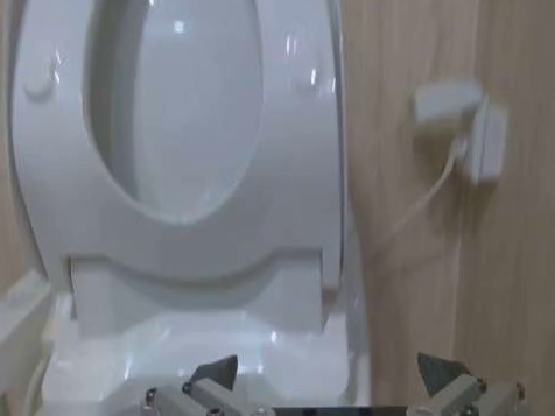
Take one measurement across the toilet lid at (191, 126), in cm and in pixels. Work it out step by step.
Actual size ~ 32.9 cm
Edge pixels: (13, 126), (339, 126)
Size in the image = 339 - 13 = 326 px
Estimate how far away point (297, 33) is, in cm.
37.4
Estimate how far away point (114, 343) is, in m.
0.45
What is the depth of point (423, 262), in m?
0.75
